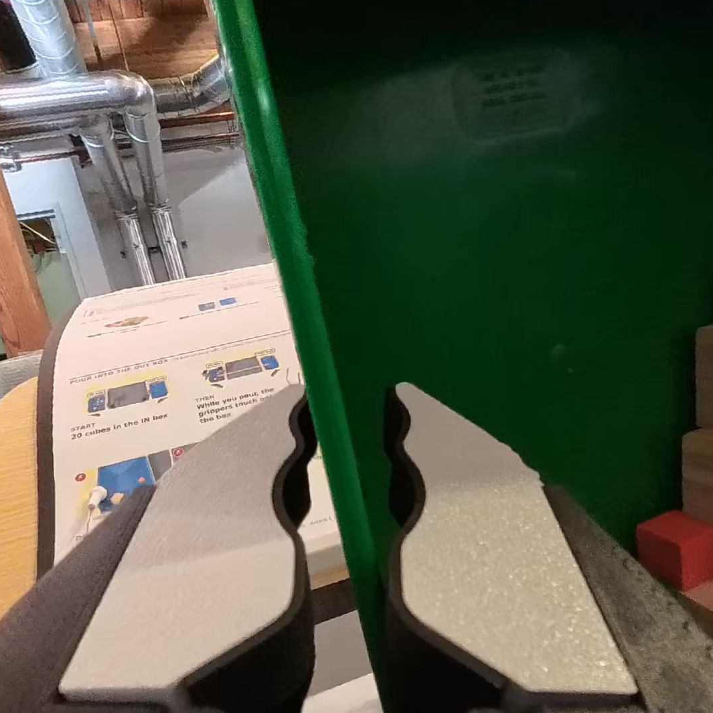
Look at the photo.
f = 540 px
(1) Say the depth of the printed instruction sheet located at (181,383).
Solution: 16.3 inches or so.
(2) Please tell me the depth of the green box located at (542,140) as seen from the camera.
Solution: About 7.5 inches.
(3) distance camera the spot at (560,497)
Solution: Roughly 3.5 inches from the viewpoint.
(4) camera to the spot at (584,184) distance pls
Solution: Roughly 7.6 inches from the viewpoint.
